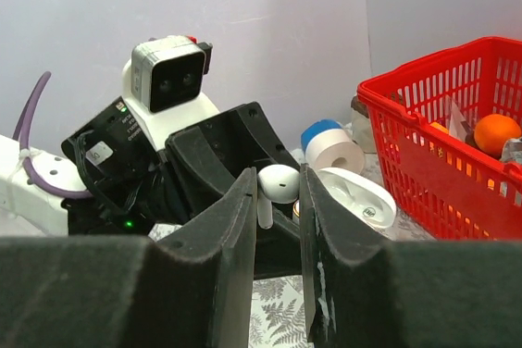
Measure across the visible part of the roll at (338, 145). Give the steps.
True size ≈ 12.7 cm
Edges: (301, 142), (360, 148)
Apparent size = √((360 − 301)² + (148 − 142)²) = 59 px
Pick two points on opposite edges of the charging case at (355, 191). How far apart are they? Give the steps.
True size ≈ 4.7 cm
Edges: (325, 168), (394, 221)
Apparent size = √((394 − 325)² + (221 − 168)²) = 87 px
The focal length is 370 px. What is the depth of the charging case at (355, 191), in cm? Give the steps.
Depth = focal length × true size ÷ apparent size = 370 × 4.7 ÷ 87 = 20.0 cm
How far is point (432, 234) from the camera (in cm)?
60.3
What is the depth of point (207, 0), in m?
0.73
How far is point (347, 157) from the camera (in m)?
0.73
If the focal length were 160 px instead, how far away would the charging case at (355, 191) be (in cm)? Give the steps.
Depth = focal length × true size ÷ apparent size = 160 × 4.7 ÷ 87 = 8.6 cm
